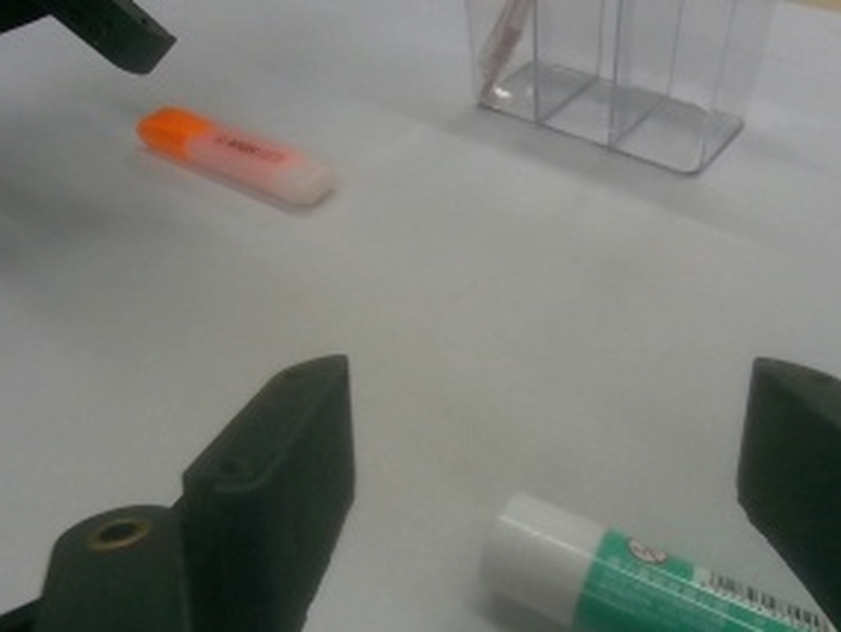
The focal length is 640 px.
Sliding the camera sideways to centre the orange-capped highlighter located at [261, 163], which way should it move, right or left?
1: left
2: right
=> 1
Would taping a card over the left half of the image leave the orange-capped highlighter located at [261, 163] mostly uncovered?
1: yes
2: no
=> 2
